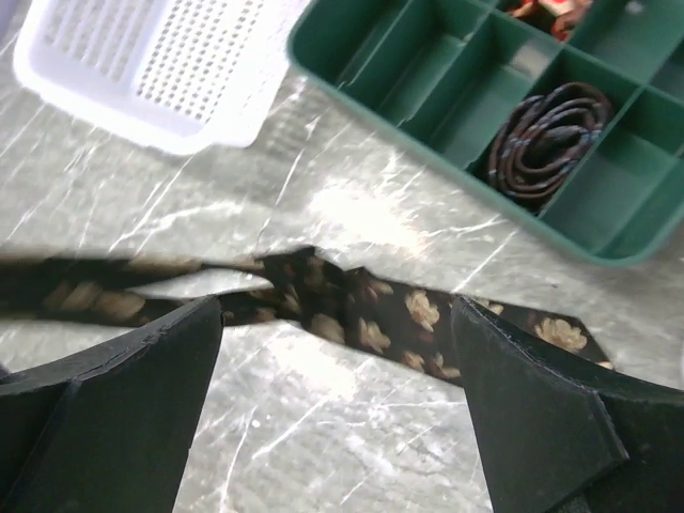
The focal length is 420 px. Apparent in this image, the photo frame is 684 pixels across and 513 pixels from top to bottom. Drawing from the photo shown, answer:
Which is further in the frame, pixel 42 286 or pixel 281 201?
pixel 42 286

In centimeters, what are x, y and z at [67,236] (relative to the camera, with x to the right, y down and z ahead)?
(-34.2, -2.1, 50.4)

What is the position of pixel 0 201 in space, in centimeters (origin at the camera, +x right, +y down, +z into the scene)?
(-46.1, -6.9, 54.7)

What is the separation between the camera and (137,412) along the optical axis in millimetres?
92

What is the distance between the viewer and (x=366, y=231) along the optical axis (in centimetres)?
39.1

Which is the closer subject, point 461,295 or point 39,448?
point 39,448

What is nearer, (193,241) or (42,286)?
(193,241)

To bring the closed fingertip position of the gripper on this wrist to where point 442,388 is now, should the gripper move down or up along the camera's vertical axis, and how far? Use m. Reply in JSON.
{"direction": "down", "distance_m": 0.095}

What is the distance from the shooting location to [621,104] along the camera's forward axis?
292mm

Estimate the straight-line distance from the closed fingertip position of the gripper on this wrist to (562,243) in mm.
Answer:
181

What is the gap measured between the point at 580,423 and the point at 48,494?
3.46 inches

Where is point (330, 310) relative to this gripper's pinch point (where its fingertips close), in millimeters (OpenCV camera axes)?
(-13, 34, 243)

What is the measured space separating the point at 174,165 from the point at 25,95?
0.277 metres

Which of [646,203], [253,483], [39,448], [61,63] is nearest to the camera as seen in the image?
[39,448]

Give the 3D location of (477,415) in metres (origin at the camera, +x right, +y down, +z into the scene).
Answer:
(0.037, 0.047, 0.123)

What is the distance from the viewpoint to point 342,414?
1.244 ft

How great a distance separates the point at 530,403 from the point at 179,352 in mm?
88

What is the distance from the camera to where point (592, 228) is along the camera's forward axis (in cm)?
33.3

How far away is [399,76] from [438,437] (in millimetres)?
321

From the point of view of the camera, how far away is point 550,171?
281 mm

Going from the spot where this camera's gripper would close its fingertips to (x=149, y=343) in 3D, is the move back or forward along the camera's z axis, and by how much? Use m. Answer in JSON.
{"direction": "back", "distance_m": 0.051}

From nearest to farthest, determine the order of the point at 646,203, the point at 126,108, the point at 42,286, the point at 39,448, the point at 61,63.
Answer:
1. the point at 39,448
2. the point at 646,203
3. the point at 61,63
4. the point at 126,108
5. the point at 42,286

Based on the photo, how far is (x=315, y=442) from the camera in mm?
384

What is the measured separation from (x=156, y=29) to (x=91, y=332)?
0.360 metres

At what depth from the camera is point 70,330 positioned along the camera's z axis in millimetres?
487

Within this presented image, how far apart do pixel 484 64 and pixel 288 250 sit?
0.802ft

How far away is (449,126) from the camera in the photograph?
0.374 m
